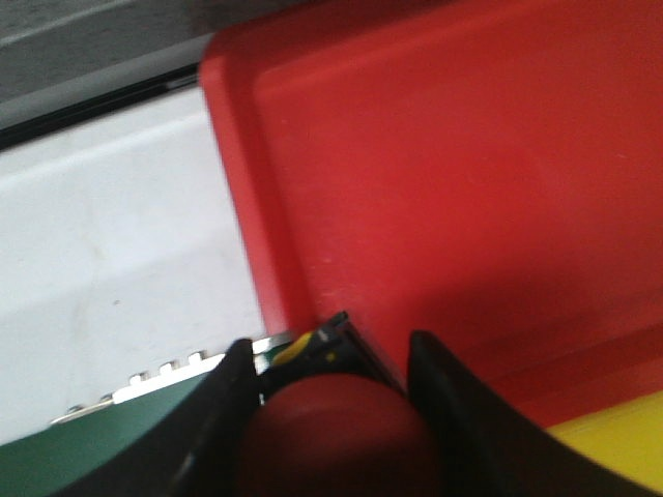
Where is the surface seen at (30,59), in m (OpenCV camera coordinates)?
(-0.142, -0.084, 0.246)

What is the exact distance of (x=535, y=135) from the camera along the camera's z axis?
11.51 inches

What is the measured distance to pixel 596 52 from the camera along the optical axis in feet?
0.974

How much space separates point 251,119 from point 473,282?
0.517 feet

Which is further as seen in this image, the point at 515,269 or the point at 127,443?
the point at 515,269

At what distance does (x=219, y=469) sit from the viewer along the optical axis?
7.6 cm

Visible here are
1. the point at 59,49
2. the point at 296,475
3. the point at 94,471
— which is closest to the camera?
the point at 94,471

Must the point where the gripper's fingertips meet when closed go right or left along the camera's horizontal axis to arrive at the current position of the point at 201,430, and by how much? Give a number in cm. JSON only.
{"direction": "left", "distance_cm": 2.2}

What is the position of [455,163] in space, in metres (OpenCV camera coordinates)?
(0.073, -0.042, 0.295)

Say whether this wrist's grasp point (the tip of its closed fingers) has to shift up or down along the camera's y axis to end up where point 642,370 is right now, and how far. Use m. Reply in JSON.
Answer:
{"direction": "down", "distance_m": 0.029}

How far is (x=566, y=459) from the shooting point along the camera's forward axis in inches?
2.62

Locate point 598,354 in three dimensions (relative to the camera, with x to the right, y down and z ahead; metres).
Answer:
(0.134, 0.059, 0.255)

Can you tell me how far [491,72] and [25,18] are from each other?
24.5 cm

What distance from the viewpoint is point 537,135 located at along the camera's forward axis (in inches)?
11.50

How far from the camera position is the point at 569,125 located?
29.0 centimetres

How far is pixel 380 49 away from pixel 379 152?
0.066 meters

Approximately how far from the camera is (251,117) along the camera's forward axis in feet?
0.990

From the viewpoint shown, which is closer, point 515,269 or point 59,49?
point 59,49

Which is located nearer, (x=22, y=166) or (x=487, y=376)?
(x=487, y=376)

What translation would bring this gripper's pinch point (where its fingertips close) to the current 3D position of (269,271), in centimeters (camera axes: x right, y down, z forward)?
(-3.3, -1.4, 14.3)

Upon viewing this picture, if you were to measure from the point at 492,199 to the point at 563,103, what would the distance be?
0.228 ft

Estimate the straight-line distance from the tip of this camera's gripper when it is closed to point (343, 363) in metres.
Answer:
0.004

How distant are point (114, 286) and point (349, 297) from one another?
0.457ft

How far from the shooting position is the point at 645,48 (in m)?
0.294

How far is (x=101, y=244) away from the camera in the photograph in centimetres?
30.9

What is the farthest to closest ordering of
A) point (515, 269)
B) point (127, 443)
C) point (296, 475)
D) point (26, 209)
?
point (26, 209), point (515, 269), point (127, 443), point (296, 475)

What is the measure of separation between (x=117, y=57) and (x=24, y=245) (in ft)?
0.443
